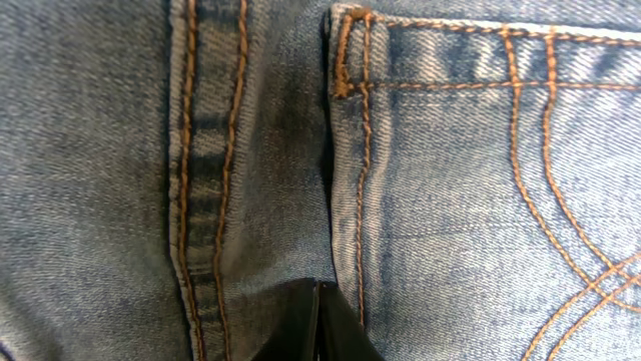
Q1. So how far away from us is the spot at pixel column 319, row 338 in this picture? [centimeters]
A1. 7.3

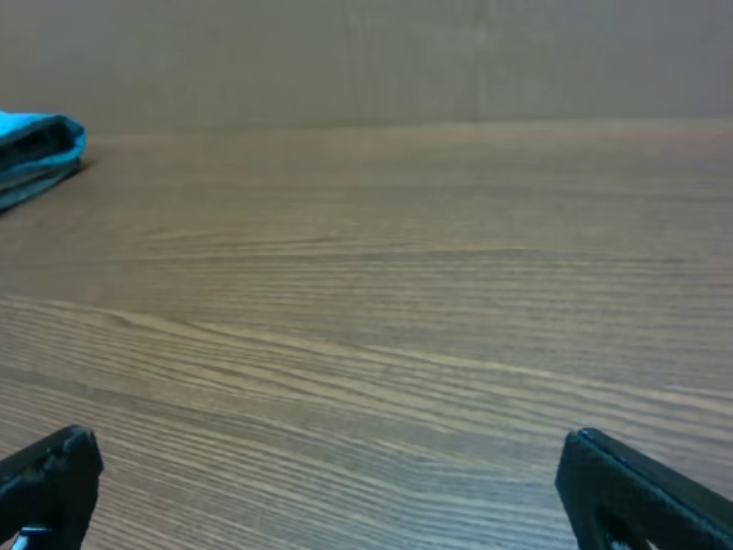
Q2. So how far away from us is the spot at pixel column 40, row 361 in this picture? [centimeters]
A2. 35.7

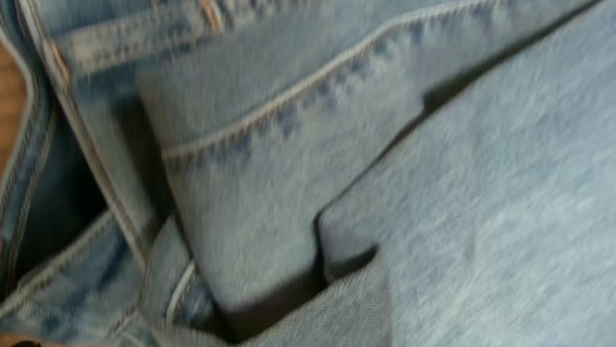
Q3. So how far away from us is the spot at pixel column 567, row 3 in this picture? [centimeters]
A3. 20.5

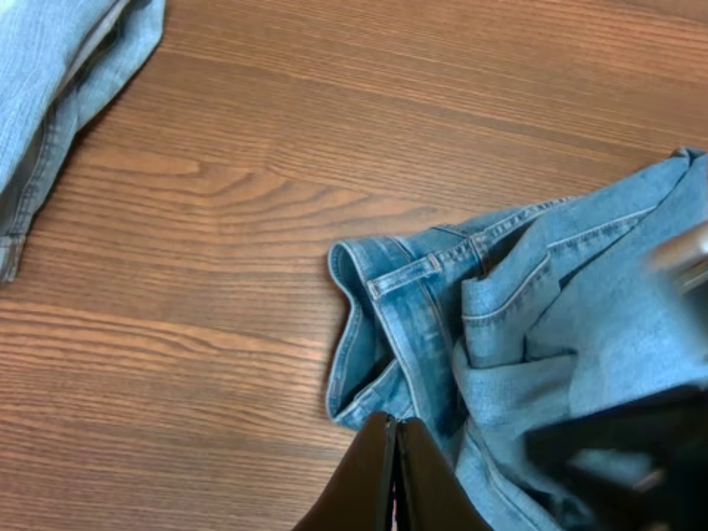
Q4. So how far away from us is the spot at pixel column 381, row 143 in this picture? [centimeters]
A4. 39.5

